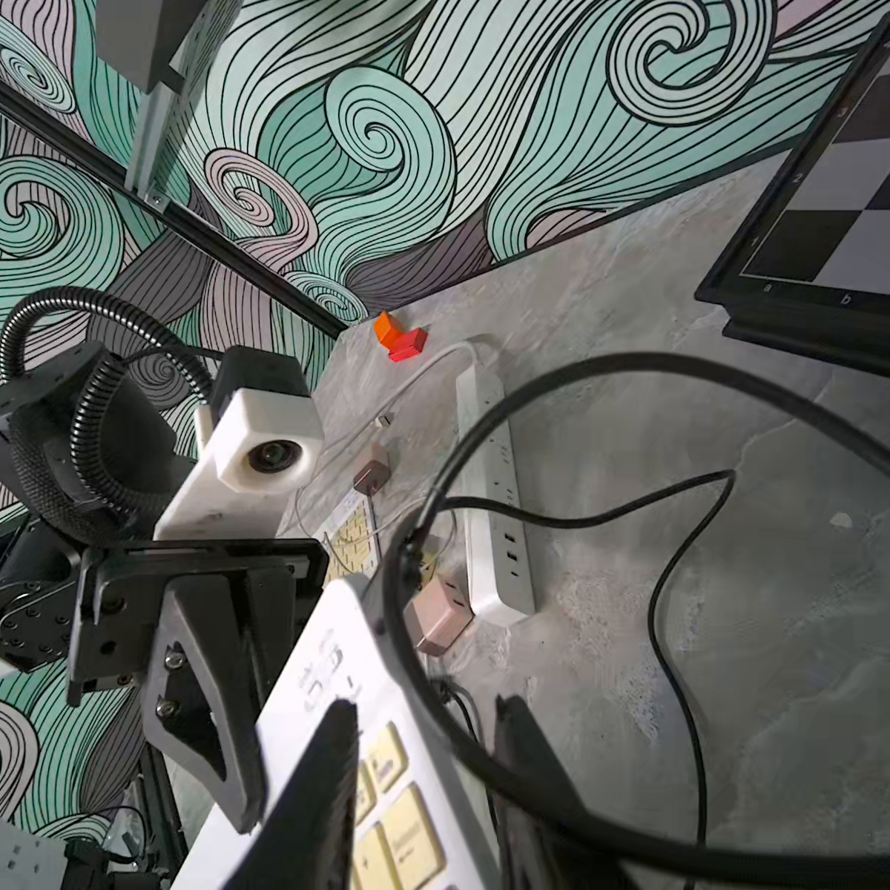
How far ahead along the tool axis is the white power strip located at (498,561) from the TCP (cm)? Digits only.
21.3
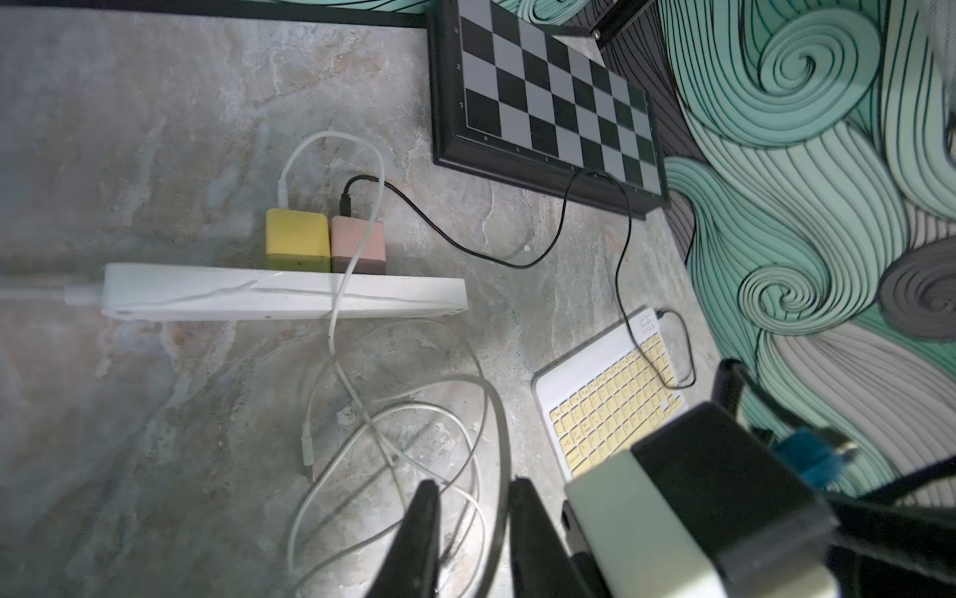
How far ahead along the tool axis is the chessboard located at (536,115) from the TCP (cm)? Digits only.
35.9
